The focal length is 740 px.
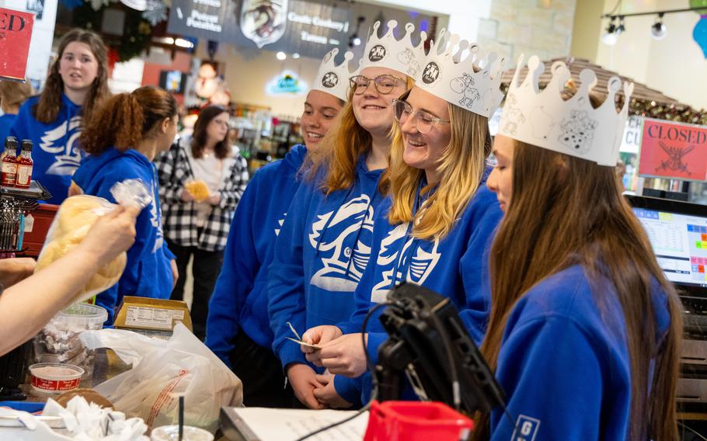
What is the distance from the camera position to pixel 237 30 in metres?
6.71

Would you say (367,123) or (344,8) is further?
(344,8)

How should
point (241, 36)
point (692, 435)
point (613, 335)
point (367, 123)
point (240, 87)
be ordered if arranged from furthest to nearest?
point (240, 87) → point (241, 36) → point (692, 435) → point (367, 123) → point (613, 335)

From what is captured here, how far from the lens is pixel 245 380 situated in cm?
263

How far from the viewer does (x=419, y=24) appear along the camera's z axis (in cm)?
967

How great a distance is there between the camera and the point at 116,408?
1747 millimetres

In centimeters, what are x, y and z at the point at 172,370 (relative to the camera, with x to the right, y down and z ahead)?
(-44, 36, 179)

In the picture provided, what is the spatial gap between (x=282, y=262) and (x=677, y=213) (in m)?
1.67

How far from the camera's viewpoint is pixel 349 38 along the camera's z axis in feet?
29.5

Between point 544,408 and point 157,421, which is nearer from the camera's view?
point 544,408

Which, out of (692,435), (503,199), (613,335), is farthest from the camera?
(692,435)

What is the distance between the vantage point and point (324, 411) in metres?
1.33

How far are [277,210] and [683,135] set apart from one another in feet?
6.56

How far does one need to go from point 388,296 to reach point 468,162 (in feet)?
3.60

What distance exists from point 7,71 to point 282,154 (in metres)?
8.00

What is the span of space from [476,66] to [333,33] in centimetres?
498

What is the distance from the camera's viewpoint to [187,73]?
1327cm

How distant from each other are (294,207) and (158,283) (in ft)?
3.37

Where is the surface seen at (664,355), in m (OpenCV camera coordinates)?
(0.60, 0.26, 1.43)

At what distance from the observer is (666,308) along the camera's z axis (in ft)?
4.54

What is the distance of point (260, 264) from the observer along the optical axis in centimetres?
284

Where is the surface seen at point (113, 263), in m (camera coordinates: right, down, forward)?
(-0.51, 0.09, 1.59)

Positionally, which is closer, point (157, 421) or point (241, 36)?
point (157, 421)
